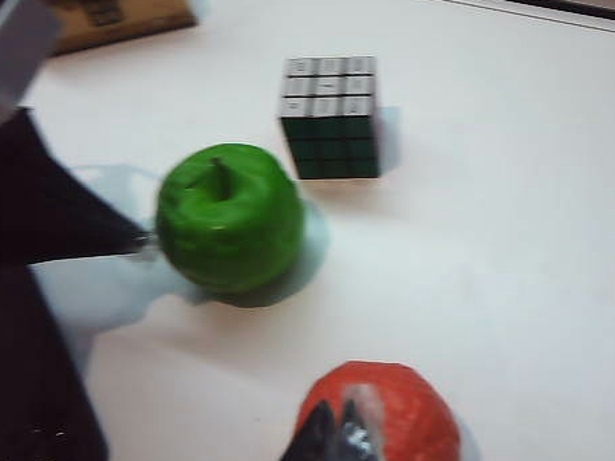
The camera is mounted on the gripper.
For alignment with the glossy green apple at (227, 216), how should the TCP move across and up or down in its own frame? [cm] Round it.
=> left: 8 cm and down: 10 cm
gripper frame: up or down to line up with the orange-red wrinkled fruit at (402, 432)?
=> down
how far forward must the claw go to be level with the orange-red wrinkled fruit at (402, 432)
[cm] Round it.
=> 9 cm
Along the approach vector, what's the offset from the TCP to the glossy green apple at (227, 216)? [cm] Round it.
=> 19 cm
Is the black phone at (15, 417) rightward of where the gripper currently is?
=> no
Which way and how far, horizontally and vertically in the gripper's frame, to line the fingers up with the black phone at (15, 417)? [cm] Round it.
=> left: 19 cm and down: 18 cm
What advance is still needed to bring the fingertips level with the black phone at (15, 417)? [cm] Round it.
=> 13 cm
